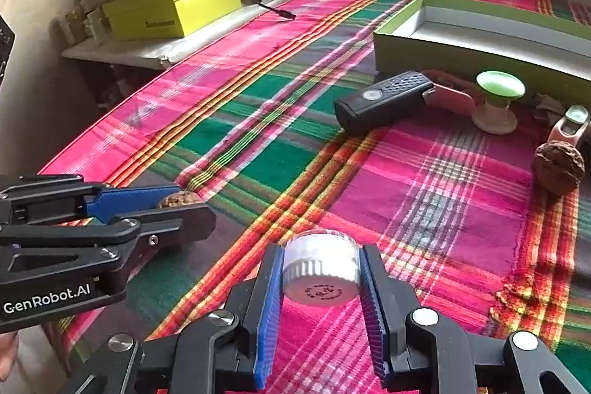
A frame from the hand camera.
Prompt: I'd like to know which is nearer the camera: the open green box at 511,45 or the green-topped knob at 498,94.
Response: green-topped knob

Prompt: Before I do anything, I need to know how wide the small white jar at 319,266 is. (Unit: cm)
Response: 2.5

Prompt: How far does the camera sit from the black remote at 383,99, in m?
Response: 0.204

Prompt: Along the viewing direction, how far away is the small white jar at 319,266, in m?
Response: 0.100

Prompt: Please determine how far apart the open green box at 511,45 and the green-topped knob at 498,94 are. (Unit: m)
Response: 0.164

